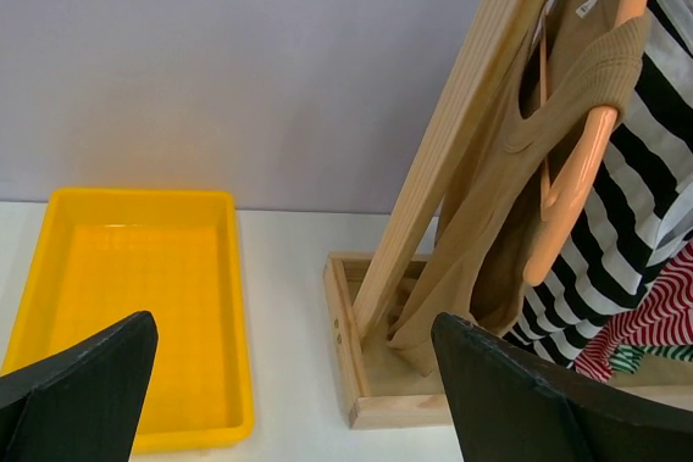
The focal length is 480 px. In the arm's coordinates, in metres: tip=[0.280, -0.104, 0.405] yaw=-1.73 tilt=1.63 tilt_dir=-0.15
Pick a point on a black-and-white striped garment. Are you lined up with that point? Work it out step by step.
Black-and-white striped garment: pixel (635, 222)
Going straight down, the gripper lands: below the image
Error right in the image ~ 0.267 m
Error up in the image ~ 0.186 m
Image right, in the arm's axes = (cos(yaw), sin(yaw)) = (cos(-1.73), sin(-1.73)) = (-0.159, -0.987)
Image up, in the arm's axes = (-sin(yaw), cos(yaw)) = (0.987, -0.159)
Move = error right * image right + error up * image up = 0.267 * (-0.159, -0.987) + 0.186 * (0.987, -0.159) = (0.141, -0.293) m
Target = tip + move = (0.280, -0.104) + (0.141, -0.293) = (0.421, -0.397) m
Distance to move = sqrt(0.141**2 + (-0.293)**2) = 0.325 m
Lined up (within 0.02 m)? 0.325 >= 0.02, so no
